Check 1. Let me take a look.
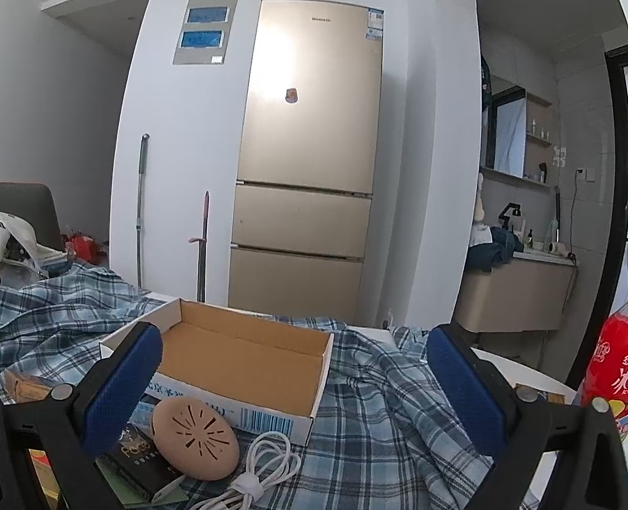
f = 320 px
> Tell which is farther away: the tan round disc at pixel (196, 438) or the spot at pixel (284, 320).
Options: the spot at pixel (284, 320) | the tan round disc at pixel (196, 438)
the spot at pixel (284, 320)
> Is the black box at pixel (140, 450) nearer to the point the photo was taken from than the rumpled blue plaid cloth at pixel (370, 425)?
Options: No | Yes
Yes
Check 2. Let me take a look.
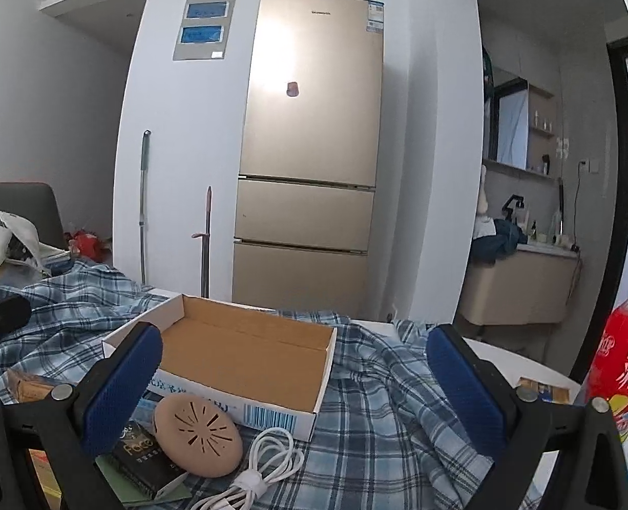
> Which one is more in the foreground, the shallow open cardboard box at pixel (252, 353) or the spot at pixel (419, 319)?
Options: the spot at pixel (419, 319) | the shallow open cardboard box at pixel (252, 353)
the shallow open cardboard box at pixel (252, 353)
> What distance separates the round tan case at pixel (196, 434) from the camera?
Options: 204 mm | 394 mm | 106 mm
204 mm
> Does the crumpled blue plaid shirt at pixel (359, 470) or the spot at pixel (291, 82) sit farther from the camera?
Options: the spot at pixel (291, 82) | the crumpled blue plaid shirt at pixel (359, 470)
the spot at pixel (291, 82)
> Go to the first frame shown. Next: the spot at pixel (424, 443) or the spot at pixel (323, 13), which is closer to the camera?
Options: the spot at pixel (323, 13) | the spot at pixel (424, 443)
the spot at pixel (424, 443)
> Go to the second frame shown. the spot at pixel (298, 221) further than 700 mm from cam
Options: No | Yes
Yes
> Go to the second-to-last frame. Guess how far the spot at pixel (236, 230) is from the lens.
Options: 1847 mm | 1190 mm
1190 mm
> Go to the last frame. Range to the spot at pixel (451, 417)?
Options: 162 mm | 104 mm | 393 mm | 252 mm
252 mm
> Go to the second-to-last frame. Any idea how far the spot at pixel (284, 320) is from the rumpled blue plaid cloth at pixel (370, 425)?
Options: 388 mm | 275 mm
275 mm
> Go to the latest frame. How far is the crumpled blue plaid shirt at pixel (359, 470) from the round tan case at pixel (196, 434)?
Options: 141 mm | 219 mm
141 mm
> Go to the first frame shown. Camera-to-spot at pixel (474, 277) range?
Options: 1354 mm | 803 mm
1354 mm
